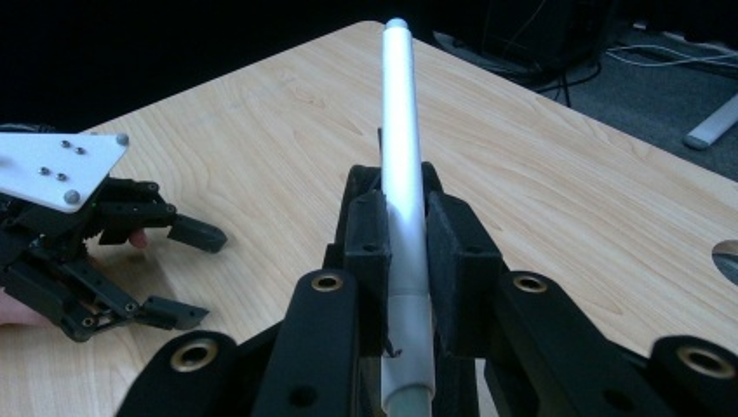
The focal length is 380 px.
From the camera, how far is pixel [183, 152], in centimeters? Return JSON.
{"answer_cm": 40.3}

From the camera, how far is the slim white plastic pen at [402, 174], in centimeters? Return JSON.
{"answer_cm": 10.8}

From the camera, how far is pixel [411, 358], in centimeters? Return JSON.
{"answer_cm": 8.5}

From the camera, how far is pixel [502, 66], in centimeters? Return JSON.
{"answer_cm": 157.8}

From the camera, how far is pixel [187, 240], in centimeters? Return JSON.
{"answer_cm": 29.5}

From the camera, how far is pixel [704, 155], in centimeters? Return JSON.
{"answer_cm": 122.6}

